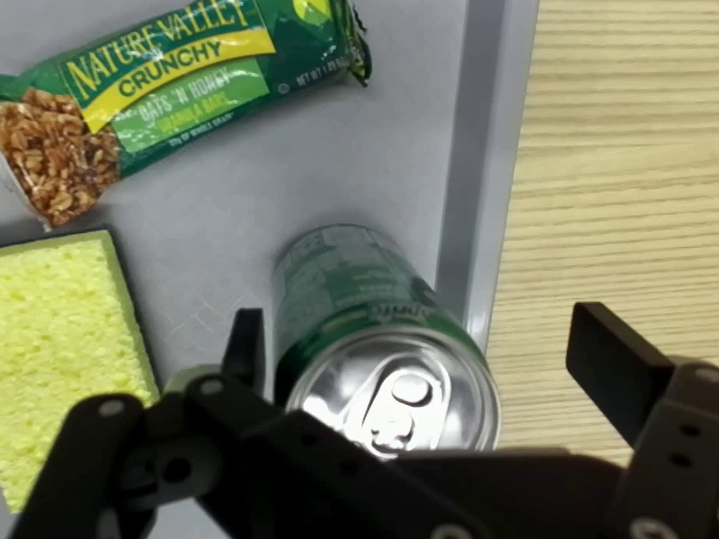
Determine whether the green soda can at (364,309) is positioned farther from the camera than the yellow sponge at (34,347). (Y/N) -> N
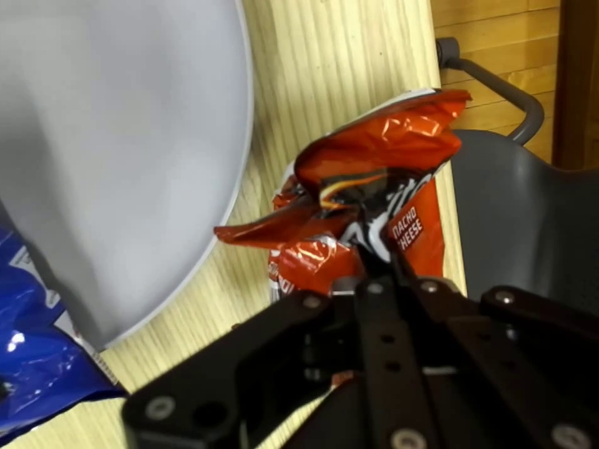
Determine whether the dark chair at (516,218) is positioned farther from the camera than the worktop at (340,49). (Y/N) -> Y
